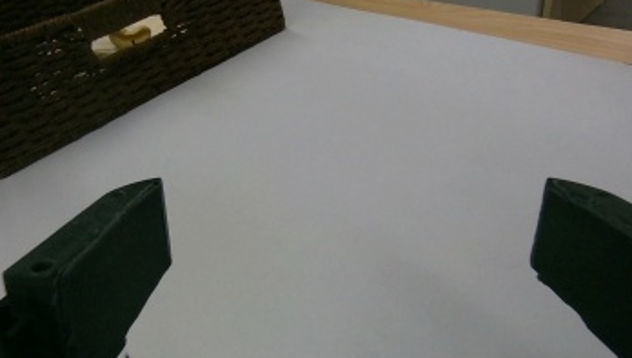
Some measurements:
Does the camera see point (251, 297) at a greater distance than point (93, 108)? no
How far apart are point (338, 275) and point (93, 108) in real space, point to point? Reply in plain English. It's about 13.0 inches.
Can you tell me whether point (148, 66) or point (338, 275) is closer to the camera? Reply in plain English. I'd say point (338, 275).
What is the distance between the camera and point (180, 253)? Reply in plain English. Around 10.4 inches.
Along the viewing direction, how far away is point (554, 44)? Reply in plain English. Approximately 15.1 inches.
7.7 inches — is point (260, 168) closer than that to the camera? no
